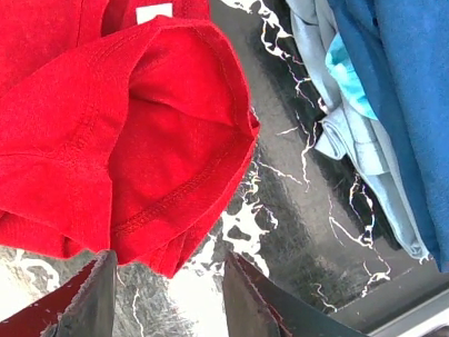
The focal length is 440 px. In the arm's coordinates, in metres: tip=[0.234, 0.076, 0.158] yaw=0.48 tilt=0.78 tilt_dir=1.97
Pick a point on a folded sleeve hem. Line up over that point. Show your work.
Folded sleeve hem: at (158, 158)
Spot straight below the gripper: (154, 219)
Gap right in the image ≈ 0.003 m
Gap up in the image ≈ 0.038 m
Image right, in the arm's axes = (cos(yaw), sin(yaw)) = (cos(0.48), sin(0.48)) = (0.887, 0.462)
Image up, in the arm's axes = (-sin(yaw), cos(yaw)) = (-0.462, 0.887)
Move = gap right × image right + gap up × image up = 0.003 × (0.887, 0.462) + 0.038 × (-0.462, 0.887) = (-0.015, 0.035) m
Goal = tip + move = (0.234, 0.076) + (-0.015, 0.035) = (0.219, 0.111) m
Distance to move = √((-0.015)² + 0.035²) = 0.038 m
Lined up to begin with (within 0.02 m)? 0.038 ≥ 0.02, so no
